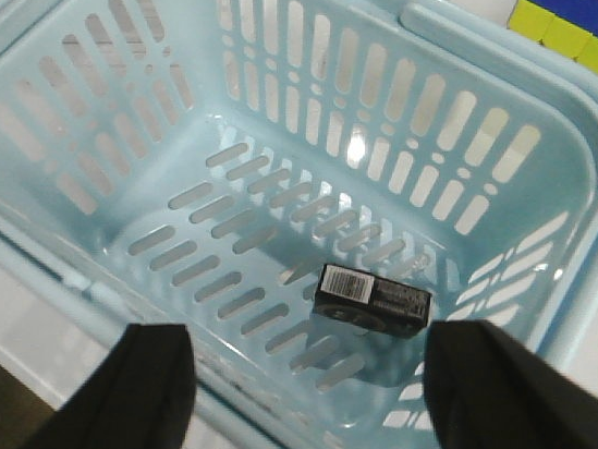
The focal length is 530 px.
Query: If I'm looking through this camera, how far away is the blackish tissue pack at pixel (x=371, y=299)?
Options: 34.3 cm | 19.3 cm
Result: 34.3 cm
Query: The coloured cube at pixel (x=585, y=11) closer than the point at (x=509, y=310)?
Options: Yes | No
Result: No
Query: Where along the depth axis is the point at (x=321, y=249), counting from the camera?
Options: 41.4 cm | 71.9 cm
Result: 41.4 cm
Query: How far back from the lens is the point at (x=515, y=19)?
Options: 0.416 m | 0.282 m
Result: 0.416 m
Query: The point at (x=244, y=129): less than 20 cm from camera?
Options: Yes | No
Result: No
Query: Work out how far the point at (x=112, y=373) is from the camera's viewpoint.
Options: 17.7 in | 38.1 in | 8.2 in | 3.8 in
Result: 3.8 in
